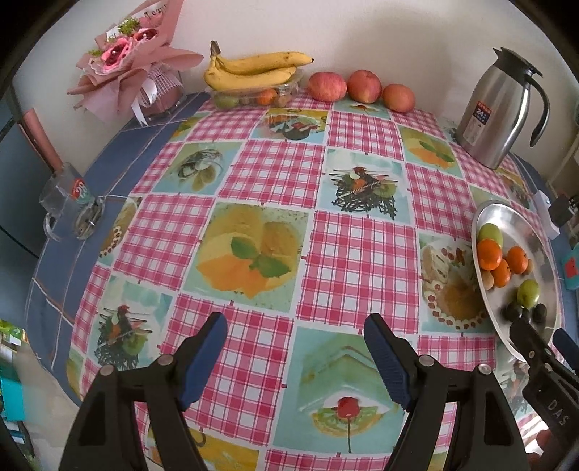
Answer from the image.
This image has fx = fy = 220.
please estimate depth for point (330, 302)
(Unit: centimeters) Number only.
20.1
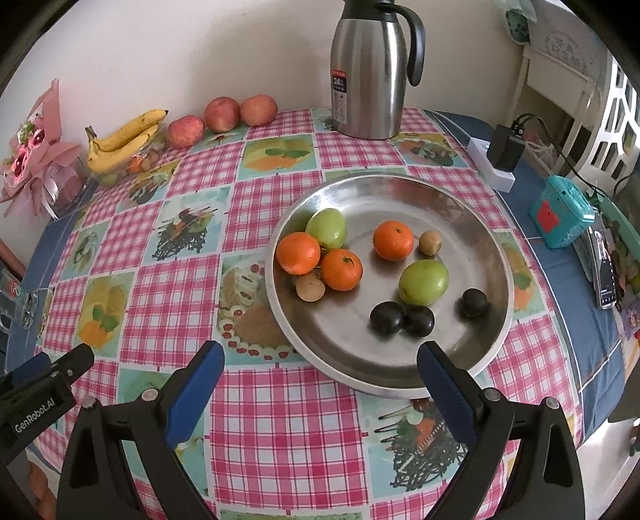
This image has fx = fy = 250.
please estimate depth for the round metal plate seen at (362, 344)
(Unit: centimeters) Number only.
19.5
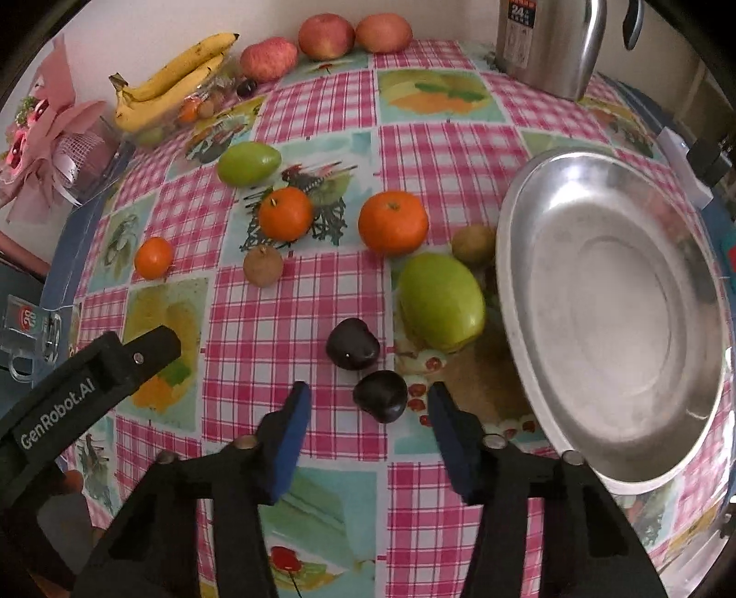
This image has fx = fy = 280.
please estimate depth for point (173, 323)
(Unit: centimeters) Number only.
18.1
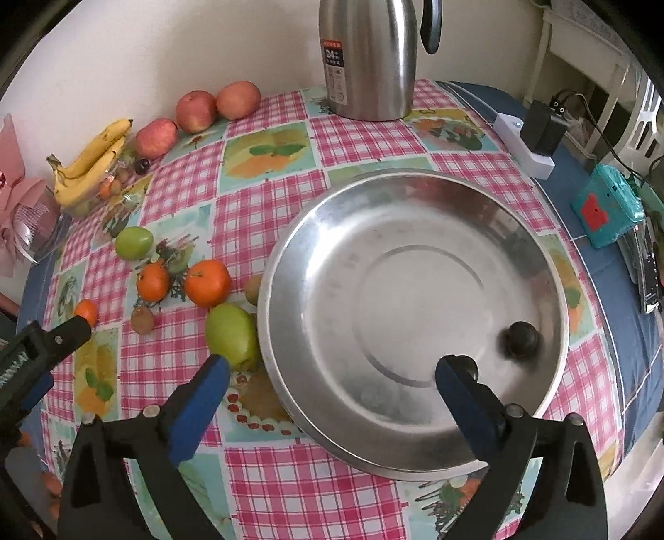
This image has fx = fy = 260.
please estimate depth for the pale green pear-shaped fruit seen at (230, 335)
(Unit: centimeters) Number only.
15.4
